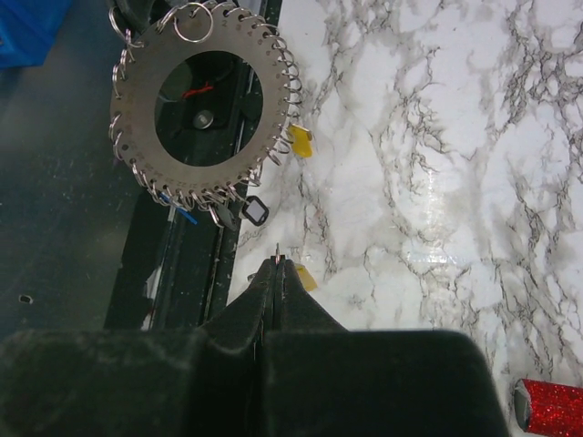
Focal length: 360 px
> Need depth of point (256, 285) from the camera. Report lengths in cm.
11.4 cm
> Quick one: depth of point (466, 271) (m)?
0.343 m
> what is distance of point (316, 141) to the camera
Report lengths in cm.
43.6 cm
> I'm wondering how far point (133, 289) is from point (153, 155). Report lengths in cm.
24.6 cm
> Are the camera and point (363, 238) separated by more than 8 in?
Yep
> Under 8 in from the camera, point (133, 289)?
Nope
